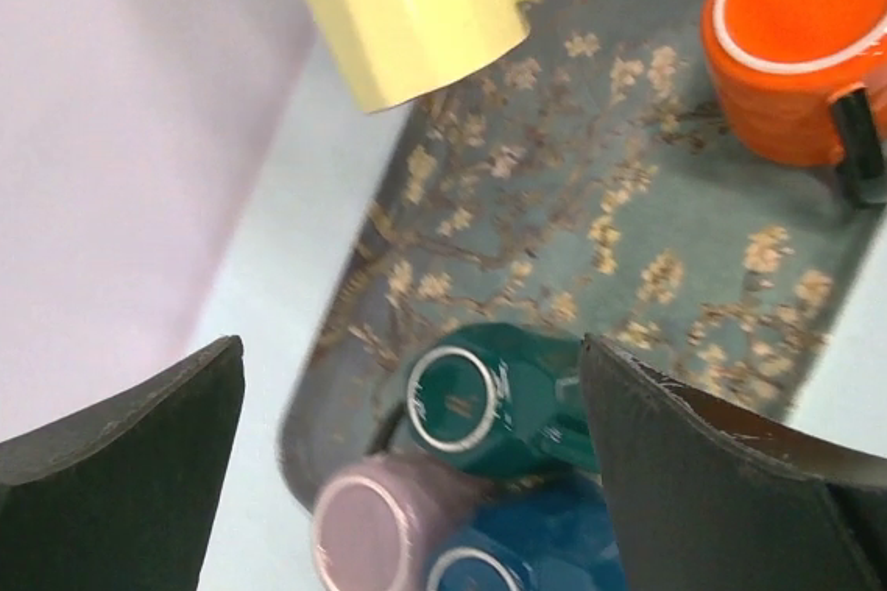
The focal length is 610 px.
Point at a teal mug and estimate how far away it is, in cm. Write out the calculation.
Pixel: (494, 401)
Endpoints: (492, 324), (505, 478)
Size in pixels = √((505 − 492)² + (478 − 324)²) = 155 px
Actual size ≈ 7.2 cm
Depth = focal length × actual size / size in pixels = 610 × 7.2 / 155 = 28.3 cm
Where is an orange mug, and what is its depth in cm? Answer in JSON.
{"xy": [806, 19], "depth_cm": 24.8}
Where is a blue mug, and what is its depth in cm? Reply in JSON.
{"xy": [526, 577], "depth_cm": 24.8}
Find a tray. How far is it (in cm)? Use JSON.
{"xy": [574, 191], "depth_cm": 38.5}
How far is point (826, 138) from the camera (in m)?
0.277
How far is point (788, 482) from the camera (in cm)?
6.6
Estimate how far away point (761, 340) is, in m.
0.309
